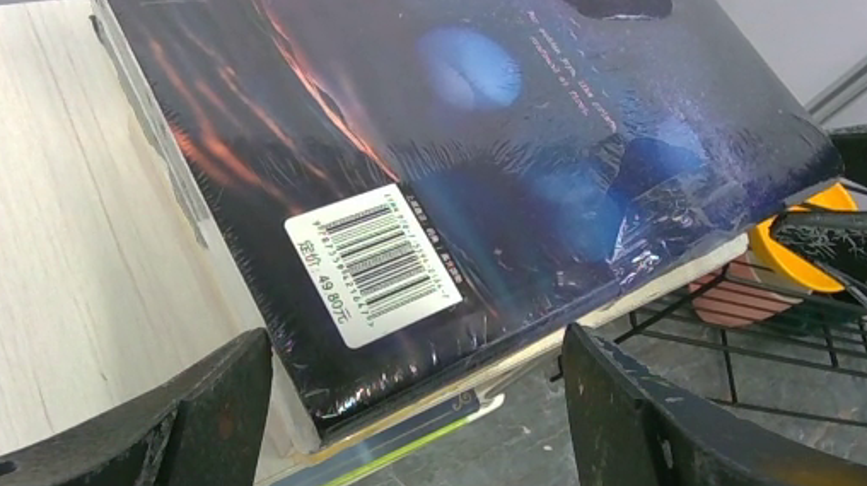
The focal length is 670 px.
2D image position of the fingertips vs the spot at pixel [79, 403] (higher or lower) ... higher
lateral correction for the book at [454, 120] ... right
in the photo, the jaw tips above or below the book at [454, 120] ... below
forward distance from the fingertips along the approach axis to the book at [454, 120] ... 0.068 m
